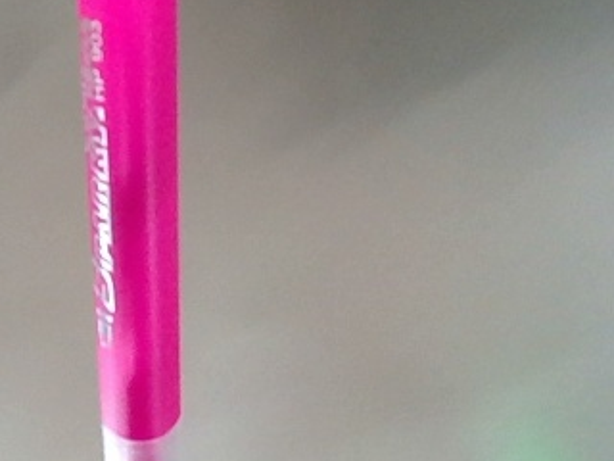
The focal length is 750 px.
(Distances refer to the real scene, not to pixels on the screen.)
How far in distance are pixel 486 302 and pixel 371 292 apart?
0.051m

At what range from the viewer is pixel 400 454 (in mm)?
448

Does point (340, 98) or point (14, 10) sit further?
point (340, 98)

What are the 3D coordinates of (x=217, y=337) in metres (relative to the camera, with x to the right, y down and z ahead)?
(-0.044, 0.052, 0.357)

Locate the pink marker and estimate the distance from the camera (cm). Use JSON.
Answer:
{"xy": [125, 194], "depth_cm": 10.4}

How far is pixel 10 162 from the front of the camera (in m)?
0.272

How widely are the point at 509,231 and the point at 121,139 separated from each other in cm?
23.5

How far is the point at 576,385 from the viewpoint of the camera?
394 mm

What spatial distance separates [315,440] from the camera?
0.435 metres

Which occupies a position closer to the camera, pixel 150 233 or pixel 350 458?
pixel 150 233

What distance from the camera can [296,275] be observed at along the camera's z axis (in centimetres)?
32.5

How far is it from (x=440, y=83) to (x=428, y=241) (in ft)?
0.252

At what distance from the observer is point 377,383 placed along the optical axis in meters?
0.390

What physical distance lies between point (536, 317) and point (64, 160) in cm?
21.9

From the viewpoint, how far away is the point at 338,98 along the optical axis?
25.9cm

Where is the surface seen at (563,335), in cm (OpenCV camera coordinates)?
(11.6, 4.9, 36.2)

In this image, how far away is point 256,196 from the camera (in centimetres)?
29.0

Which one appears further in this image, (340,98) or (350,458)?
(350,458)
